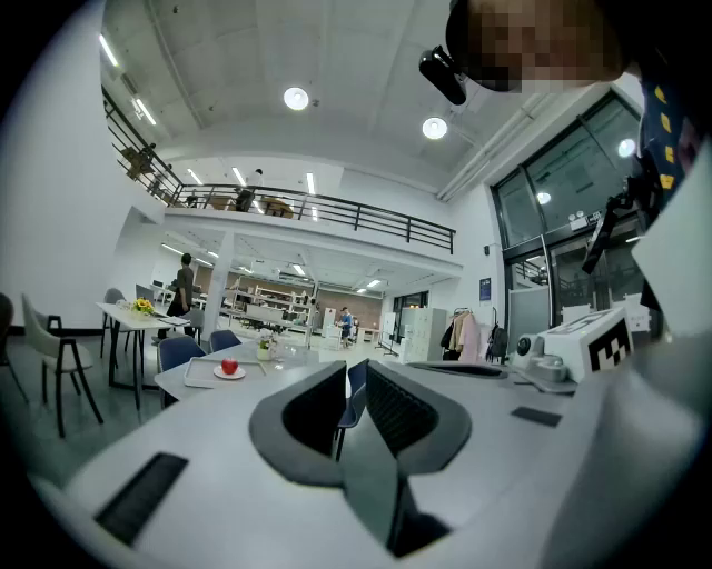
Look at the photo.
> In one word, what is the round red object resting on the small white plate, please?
Apple
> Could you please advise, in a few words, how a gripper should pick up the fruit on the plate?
Gently, around its sides.
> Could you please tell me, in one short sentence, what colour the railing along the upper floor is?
The railing is black.
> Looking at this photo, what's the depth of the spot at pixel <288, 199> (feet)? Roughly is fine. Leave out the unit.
11
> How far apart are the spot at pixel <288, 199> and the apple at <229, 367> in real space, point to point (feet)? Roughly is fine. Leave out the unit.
12
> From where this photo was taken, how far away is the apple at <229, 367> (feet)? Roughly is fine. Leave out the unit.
2
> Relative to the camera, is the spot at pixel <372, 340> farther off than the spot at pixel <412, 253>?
Yes.
